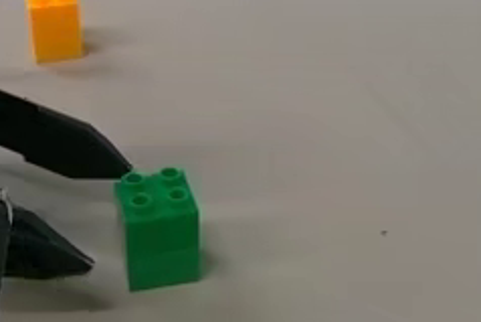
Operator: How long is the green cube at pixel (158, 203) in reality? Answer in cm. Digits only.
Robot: 4.4
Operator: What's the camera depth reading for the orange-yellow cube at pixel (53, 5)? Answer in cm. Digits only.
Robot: 49.5
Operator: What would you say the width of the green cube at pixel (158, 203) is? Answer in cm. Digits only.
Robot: 3.0
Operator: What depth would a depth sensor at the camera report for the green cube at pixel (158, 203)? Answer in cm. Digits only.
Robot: 32.2
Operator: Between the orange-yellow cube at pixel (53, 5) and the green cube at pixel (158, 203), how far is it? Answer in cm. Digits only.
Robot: 21.8
